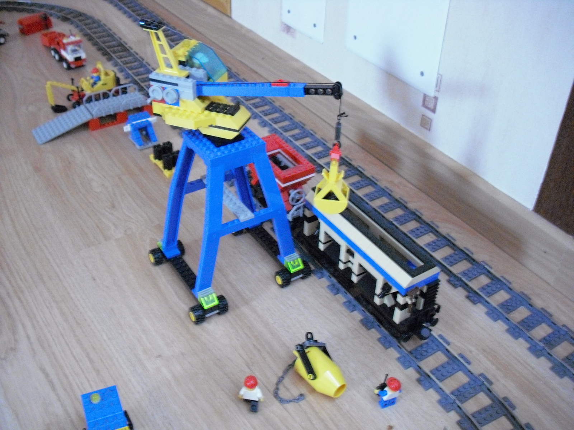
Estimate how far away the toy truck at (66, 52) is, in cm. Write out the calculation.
Edge pixels: (41, 41), (82, 41)
Physical size ≈ 8.2 cm
Size in pixels = 82 − 41 = 41 px
Focal length ≈ 630 px
Depth = focal length × physical size ÷ size in pixels = 630 × 8.2 ÷ 41 = 126.0 cm
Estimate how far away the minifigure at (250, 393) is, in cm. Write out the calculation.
Edge pixels: (249, 375), (256, 412)
Physical size ≈ 3.8 cm
Size in pixels = √((256 − 249)² + (412 − 375)²) = 38 px
Depth = focal length × physical size ÷ size in pixels = 630 × 3.8 ÷ 38 = 63.0 cm
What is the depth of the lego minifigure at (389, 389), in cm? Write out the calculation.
Edge pixels: (398, 380), (379, 405)
Physical size ≈ 3.2 cm
Size in pixels = √((398 − 379)² + (405 − 380)²) = 31 px
Depth = focal length × physical size ÷ size in pixels = 630 × 3.2 ÷ 31 = 65.0 cm
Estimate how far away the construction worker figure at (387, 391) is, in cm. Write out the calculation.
Edge pixels: (399, 381), (380, 407)
Physical size ≈ 3.3 cm
Size in pixels = √((399 − 380)² + (407 − 381)²) = 32 px
Depth = focal length × physical size ÷ size in pixels = 630 × 3.3 ÷ 32 = 65.0 cm
